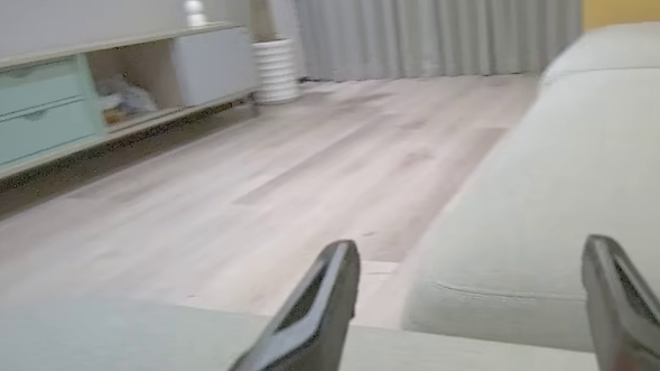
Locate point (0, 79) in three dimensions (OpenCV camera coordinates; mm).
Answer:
(-1039, -340, 2072)

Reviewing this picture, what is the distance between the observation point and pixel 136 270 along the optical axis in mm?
1524

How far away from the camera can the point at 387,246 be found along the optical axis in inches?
54.61

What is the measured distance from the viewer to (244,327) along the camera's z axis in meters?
0.46

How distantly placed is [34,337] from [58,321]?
0.089ft

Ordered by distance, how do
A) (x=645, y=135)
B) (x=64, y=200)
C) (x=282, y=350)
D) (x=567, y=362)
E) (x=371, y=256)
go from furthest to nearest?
1. (x=64, y=200)
2. (x=371, y=256)
3. (x=645, y=135)
4. (x=567, y=362)
5. (x=282, y=350)

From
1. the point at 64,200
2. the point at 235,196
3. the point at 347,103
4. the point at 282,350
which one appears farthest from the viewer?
the point at 347,103

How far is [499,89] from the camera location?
10.115 ft

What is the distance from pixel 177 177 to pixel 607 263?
227.8 cm

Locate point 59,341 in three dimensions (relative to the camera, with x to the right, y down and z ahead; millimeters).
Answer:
(-214, 127, 501)

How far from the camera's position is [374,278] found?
1239 millimetres

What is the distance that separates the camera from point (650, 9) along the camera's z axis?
7.676 ft

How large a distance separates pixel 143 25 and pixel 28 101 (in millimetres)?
966

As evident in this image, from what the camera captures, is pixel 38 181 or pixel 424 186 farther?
pixel 38 181

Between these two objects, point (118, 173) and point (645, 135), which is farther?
point (118, 173)

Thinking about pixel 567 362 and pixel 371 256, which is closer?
pixel 567 362

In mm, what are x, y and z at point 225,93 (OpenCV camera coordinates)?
(-496, -453, 2967)

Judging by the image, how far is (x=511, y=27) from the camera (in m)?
3.42

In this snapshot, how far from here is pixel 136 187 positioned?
225.3 cm

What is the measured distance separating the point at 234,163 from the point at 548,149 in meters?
1.73

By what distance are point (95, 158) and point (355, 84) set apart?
1724 millimetres

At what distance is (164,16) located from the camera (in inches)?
121.31

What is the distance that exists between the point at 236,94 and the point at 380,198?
5.064 feet
